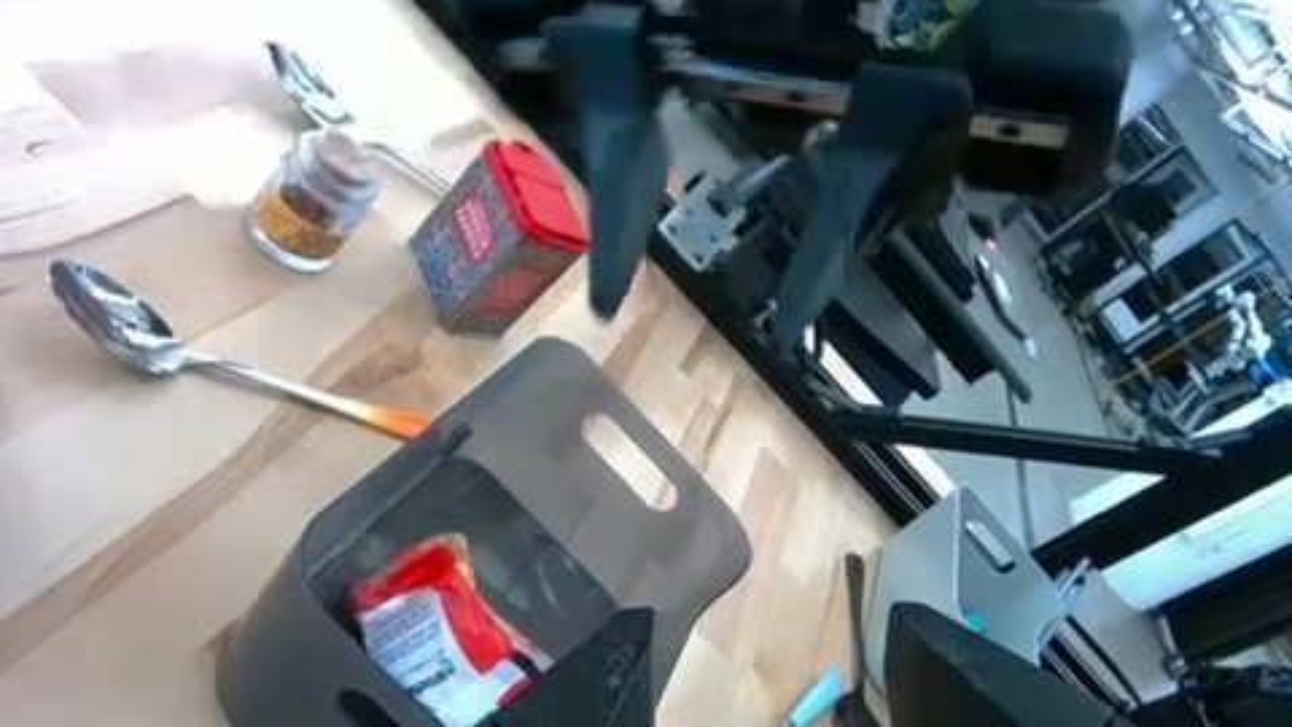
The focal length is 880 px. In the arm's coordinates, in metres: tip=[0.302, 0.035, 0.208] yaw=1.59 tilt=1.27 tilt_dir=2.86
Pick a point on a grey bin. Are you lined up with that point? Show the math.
Grey bin: pixel (501, 480)
Spot straight below the gripper: below the picture
Offset right in the picture ≈ 0.065 m
Offset up in the picture ≈ 0.243 m
Picture right, in the arm's axes = (cos(yaw), sin(yaw)) = (cos(1.59), sin(1.59)) = (-0.019, 1.000)
Picture up, in the arm's axes = (-sin(yaw), cos(yaw)) = (-1.000, -0.019)
Move = offset right * picture right + offset up * picture up = 0.065 * (-0.019, 1.000) + 0.243 * (-1.000, -0.019) = (-0.244, 0.060) m
New position = tip + move = (0.302, 0.035) + (-0.244, 0.060) = (0.058, 0.095) m
Length of the move = sqrt((-0.244)^2 + 0.060^2) = 0.251 m
Lined up (within 0.02 m)? 0.251 >= 0.02, so no
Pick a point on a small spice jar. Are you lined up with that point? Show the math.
Small spice jar: pixel (321, 192)
Spot straight below the gripper: below the picture
Offset right in the picture ≈ -0.070 m
Offset up in the picture ≈ 0.296 m
Picture right, in the arm's axes = (cos(yaw), sin(yaw)) = (cos(1.59), sin(1.59)) = (-0.019, 1.000)
Picture up, in the arm's axes = (-sin(yaw), cos(yaw)) = (-1.000, -0.019)
Move = offset right * picture right + offset up * picture up = -0.070 * (-0.019, 1.000) + 0.296 * (-1.000, -0.019) = (-0.295, -0.076) m
New position = tip + move = (0.302, 0.035) + (-0.295, -0.076) = (0.007, -0.041) m
Length of the move = sqrt((-0.295)^2 + (-0.076)^2) = 0.305 m
Lined up (within 0.02 m)? 0.305 >= 0.02, so no
